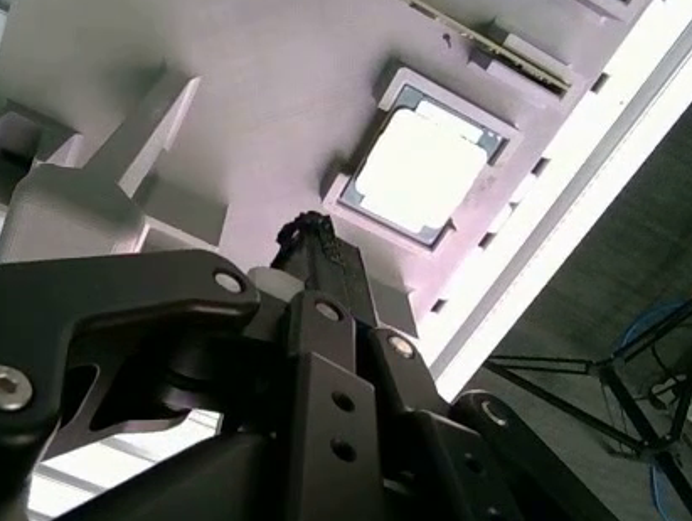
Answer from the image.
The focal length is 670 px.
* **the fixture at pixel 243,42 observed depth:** 26 cm.
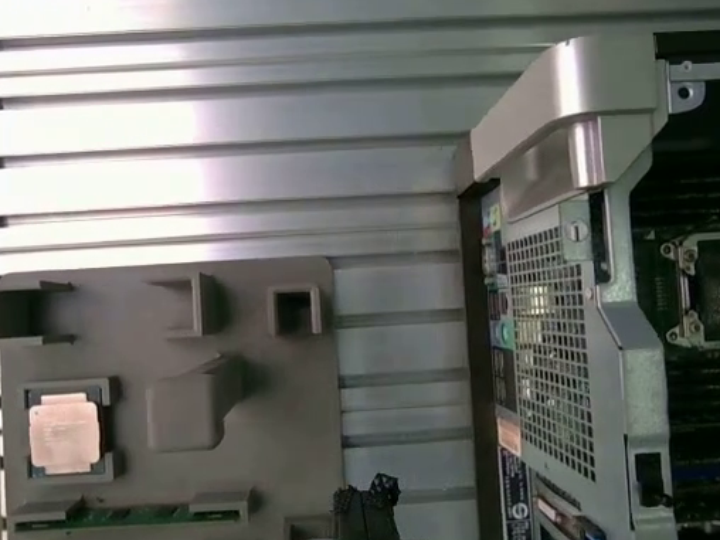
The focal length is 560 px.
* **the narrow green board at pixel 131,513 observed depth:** 34 cm.
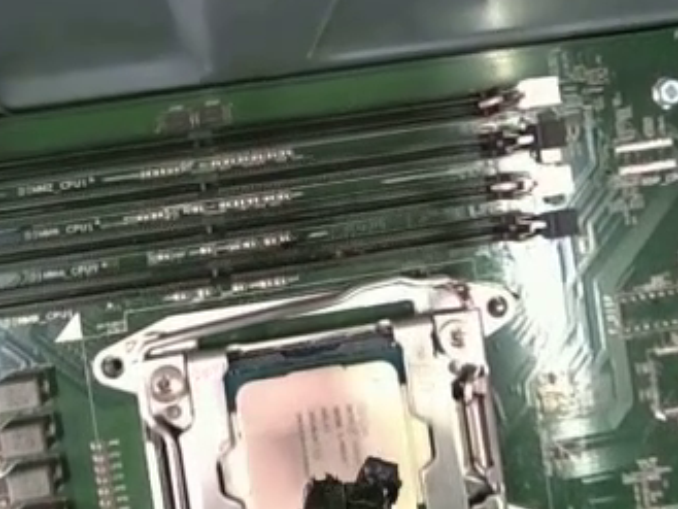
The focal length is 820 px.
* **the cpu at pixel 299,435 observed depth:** 20 cm.
